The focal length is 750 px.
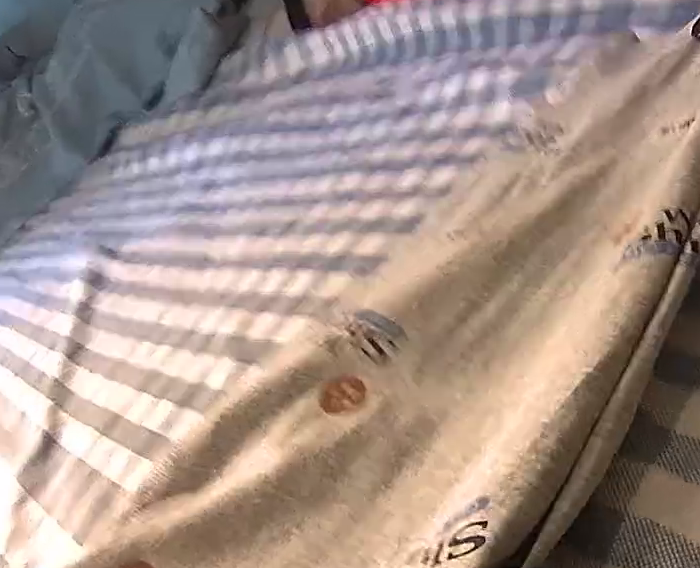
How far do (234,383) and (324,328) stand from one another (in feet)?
0.238

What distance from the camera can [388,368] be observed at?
0.253 meters

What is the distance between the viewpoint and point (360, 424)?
24.1 cm

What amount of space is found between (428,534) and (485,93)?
1.015 ft

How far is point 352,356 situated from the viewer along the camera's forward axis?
0.261 metres

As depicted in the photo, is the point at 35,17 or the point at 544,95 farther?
the point at 35,17

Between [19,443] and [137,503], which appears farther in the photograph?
[19,443]

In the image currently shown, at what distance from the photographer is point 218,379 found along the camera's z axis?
33.7 centimetres

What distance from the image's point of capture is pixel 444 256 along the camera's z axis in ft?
0.935

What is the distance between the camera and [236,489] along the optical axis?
0.235m

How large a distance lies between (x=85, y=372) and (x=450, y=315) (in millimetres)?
270

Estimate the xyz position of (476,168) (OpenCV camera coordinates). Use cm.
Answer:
(6.2, -5.9, 36.9)

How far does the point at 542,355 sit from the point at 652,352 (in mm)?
37

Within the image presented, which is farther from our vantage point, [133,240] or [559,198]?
[133,240]

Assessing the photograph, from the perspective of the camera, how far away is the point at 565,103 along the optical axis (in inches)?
14.40

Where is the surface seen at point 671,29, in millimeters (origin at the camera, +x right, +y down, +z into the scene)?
(187, -164, 409)

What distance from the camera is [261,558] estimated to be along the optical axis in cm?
21.6

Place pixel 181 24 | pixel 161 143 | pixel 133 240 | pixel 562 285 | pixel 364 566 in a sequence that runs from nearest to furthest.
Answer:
pixel 364 566 → pixel 562 285 → pixel 133 240 → pixel 161 143 → pixel 181 24

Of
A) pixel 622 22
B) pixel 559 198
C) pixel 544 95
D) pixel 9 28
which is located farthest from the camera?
pixel 9 28

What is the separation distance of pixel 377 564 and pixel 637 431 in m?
0.082

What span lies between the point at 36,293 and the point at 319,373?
1.576ft

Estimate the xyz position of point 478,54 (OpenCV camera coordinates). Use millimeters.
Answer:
(88, -172, 530)

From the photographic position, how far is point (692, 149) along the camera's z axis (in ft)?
0.829
